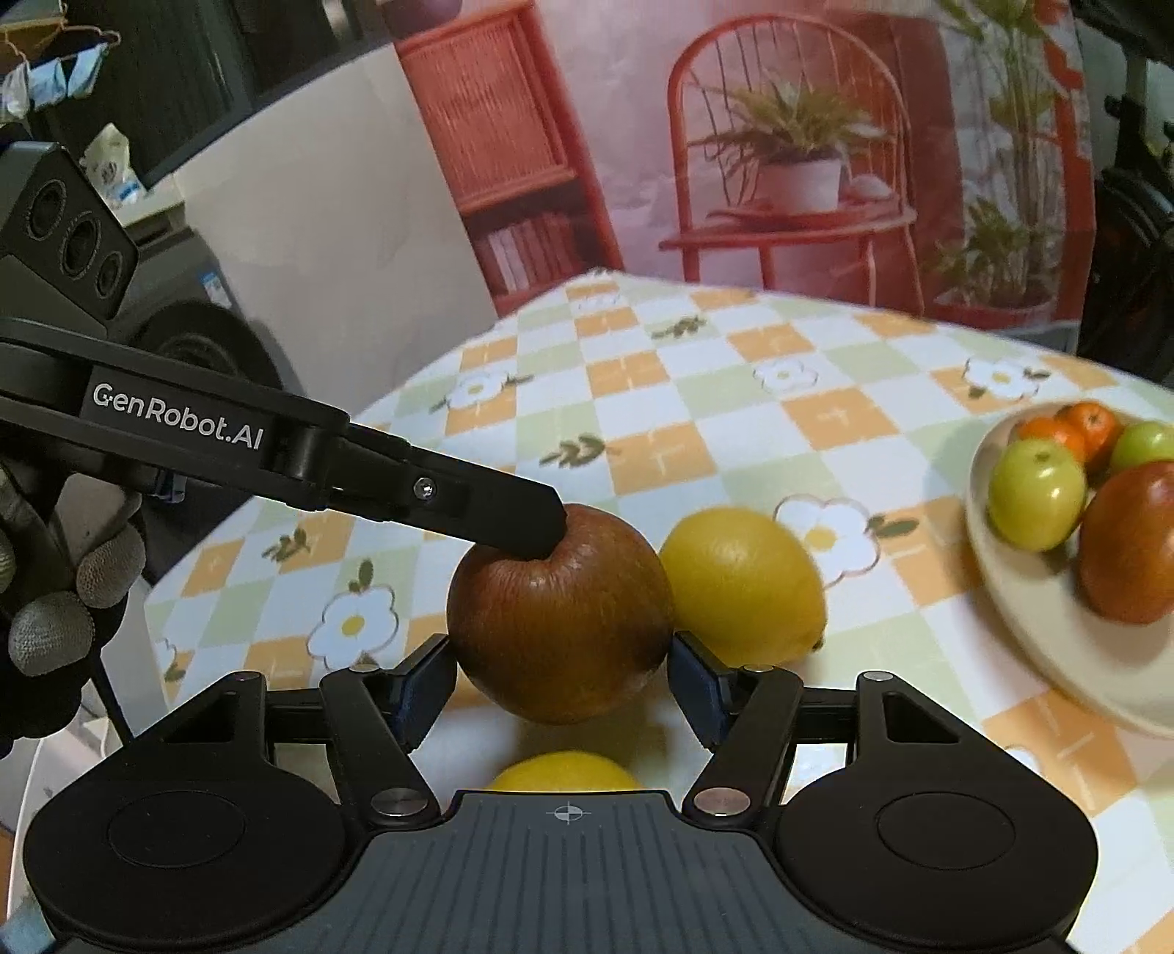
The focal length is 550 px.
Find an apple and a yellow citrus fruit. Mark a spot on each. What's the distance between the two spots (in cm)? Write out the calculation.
Apple: pixel (560, 637), depth ≈ 12.0 cm
Yellow citrus fruit: pixel (556, 770), depth ≈ 12.9 cm
Gap in the image plane ≈ 3.8 cm
Depth gap = 12.9 − 12.0 = 0.9 cm
Total distance = √(gap in the image plane² + depth gap²) = √(3.8² + 0.9²) = 3.9 cm
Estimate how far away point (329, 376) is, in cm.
121.2
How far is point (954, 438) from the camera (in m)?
0.240
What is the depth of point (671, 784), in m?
0.164
